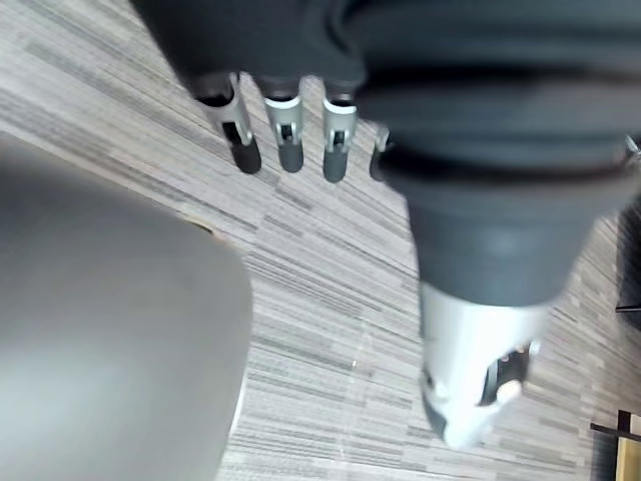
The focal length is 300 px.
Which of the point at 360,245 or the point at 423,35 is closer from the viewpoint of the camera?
the point at 423,35

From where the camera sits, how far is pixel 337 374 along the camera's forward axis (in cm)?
72.9

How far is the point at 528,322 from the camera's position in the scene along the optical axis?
0.111m

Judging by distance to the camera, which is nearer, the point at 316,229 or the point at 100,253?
the point at 100,253

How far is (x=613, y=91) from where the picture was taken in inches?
1.68

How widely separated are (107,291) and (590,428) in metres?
1.843

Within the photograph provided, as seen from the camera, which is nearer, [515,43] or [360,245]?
[515,43]

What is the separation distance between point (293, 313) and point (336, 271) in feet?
0.497

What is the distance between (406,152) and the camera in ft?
0.206

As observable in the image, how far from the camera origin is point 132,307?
0.523ft

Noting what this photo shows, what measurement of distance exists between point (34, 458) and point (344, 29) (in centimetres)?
19.2

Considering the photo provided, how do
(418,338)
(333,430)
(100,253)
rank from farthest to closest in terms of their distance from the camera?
1. (418,338)
2. (333,430)
3. (100,253)

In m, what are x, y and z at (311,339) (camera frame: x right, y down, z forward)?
(-0.037, 0.206, 0.708)

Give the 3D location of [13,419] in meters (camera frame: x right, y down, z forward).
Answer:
(-0.130, 0.069, 0.122)

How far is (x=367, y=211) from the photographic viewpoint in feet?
2.754

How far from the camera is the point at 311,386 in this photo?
0.693 meters

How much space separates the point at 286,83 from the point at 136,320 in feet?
0.458

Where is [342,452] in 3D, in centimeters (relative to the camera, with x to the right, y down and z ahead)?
(3.3, 46.9, 70.8)

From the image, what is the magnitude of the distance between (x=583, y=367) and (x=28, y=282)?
1.801m

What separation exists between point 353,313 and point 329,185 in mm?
335

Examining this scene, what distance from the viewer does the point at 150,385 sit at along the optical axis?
0.153 meters

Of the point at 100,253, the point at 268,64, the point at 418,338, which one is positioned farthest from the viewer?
the point at 418,338

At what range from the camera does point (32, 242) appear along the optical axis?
0.148 meters
